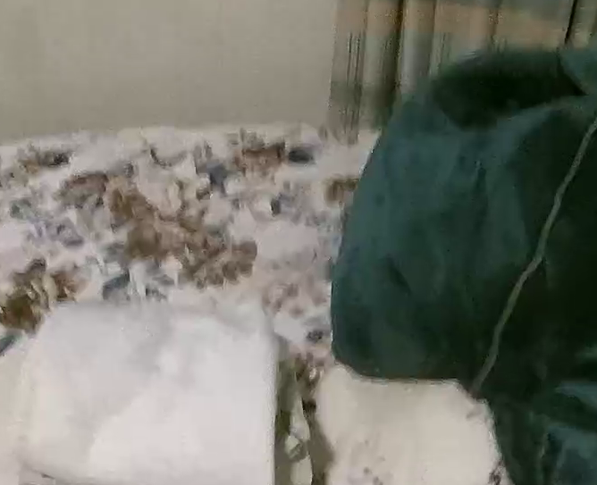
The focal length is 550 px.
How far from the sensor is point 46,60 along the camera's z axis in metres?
1.56

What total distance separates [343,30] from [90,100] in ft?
2.67

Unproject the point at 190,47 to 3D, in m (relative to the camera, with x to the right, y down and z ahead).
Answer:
(-0.328, -0.583, 1.541)

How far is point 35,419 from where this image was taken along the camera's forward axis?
0.49 meters

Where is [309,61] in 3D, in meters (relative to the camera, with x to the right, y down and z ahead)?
(0.020, -0.531, 1.543)

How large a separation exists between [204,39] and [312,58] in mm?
321

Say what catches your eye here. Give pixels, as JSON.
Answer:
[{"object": "white garment", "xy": [156, 405]}]

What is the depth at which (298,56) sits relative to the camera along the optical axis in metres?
1.54

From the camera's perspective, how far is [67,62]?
1.57 m

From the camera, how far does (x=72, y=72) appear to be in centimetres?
158.8

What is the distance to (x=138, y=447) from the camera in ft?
1.57

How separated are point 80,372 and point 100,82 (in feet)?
4.30

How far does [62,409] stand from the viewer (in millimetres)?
502

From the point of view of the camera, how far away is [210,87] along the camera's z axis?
1600 millimetres
